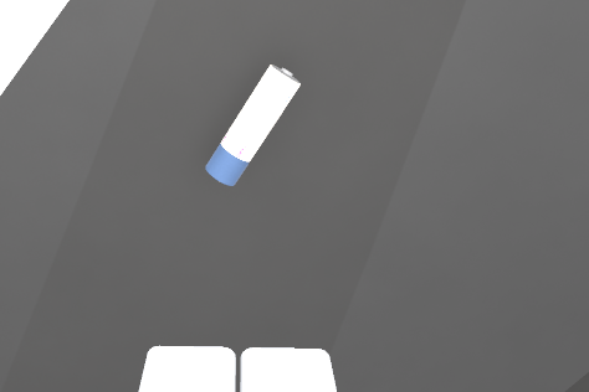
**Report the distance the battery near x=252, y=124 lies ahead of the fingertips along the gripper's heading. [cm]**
approximately 14.2 cm

